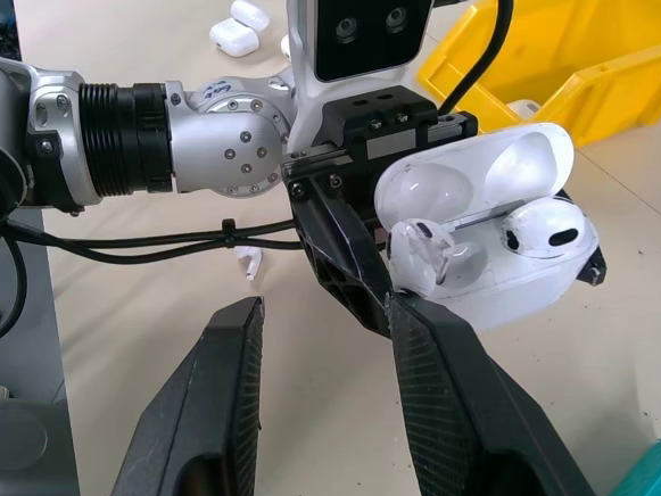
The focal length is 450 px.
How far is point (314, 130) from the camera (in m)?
0.186
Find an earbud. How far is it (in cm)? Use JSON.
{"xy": [545, 228], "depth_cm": 11.0}
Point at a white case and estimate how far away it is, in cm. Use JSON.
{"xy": [464, 184], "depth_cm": 11.7}
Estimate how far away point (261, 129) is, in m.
0.219
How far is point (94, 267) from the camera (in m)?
0.322
